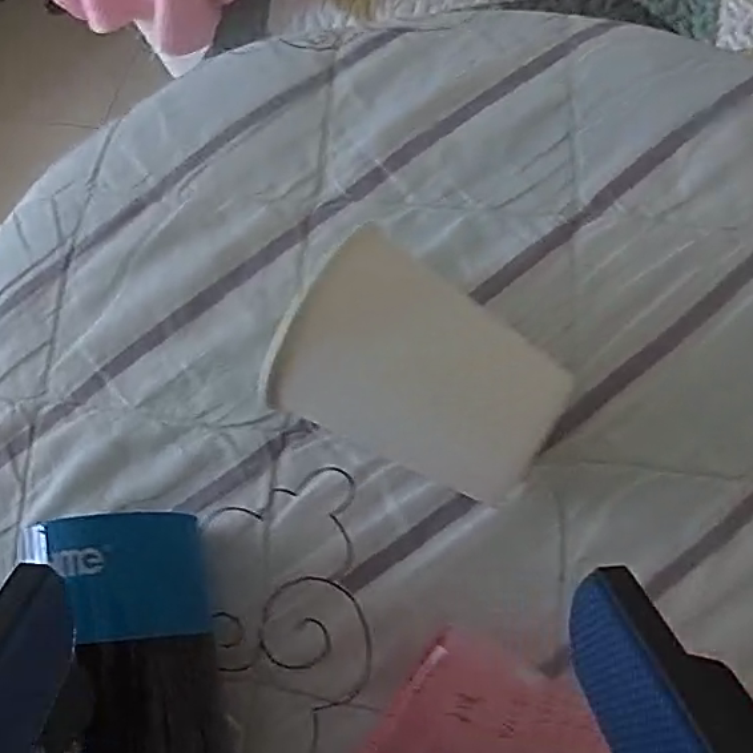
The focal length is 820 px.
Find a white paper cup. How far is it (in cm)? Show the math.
Position in the image: (381, 354)
Edge pixels: (298, 300), (534, 457)
Apparent size = √((534 - 298)² + (457 - 300)²) = 283 px
Actual size ≈ 8.7 cm
Depth = focal length · actual size / apparent size = 820 · 8.7 / 283 = 25.2 cm
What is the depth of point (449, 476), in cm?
25.8
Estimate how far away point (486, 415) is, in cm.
24.6
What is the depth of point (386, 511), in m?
0.295
